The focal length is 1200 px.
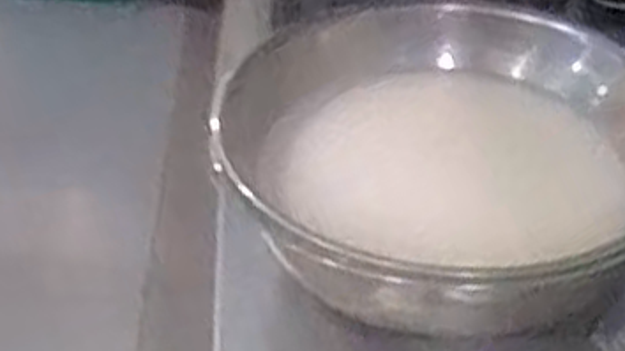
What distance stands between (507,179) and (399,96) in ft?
0.450

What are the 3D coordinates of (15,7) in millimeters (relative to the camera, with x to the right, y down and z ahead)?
(-593, -338, 2488)

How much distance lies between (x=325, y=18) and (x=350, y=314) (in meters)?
0.366

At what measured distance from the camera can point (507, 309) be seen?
87.8cm

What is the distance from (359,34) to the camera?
44.06 inches

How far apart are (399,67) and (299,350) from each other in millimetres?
338

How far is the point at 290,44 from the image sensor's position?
43.42 inches

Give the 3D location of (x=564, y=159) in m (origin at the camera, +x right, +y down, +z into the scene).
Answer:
(0.215, -0.014, 1.008)

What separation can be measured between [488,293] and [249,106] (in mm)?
350

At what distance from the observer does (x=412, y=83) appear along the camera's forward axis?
1107mm

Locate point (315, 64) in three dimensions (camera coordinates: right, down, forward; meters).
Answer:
(0.003, -0.103, 1.117)

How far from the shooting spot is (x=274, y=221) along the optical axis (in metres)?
0.875

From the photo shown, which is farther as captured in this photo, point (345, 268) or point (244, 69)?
point (244, 69)

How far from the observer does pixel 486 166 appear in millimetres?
1033

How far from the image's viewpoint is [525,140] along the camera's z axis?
3.393 ft

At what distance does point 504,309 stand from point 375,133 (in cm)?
24.2

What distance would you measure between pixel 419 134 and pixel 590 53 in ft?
0.554

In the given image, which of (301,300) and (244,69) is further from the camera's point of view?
(244,69)

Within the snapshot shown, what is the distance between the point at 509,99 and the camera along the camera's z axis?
106.2 cm

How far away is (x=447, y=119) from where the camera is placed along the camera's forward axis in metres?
1.062
